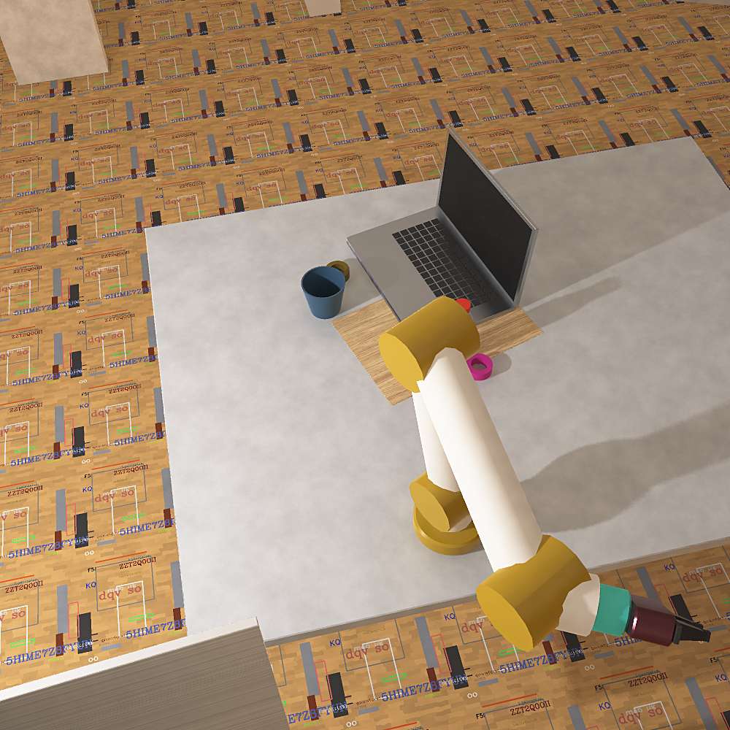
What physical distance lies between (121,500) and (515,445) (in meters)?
1.13

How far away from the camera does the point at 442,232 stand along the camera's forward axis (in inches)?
78.01

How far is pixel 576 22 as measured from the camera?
3.60m

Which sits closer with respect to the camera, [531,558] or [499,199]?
[531,558]

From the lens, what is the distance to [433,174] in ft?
10.06

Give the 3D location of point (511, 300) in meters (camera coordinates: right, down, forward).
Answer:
(0.297, -0.131, 1.851)

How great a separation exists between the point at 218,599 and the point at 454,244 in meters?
0.90

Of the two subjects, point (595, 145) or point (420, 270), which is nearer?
point (420, 270)

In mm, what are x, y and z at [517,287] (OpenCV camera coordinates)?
(303, -154, 1810)

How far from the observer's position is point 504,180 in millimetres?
2101

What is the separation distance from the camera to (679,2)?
3.67 m

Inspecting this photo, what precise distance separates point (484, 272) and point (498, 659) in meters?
0.86

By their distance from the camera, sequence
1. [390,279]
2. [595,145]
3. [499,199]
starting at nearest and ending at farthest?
[499,199] → [390,279] → [595,145]

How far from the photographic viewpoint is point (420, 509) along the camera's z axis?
1.49 m

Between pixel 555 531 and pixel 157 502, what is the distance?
1.15 metres

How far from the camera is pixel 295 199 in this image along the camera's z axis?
9.865 ft

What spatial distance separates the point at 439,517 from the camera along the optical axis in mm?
1441
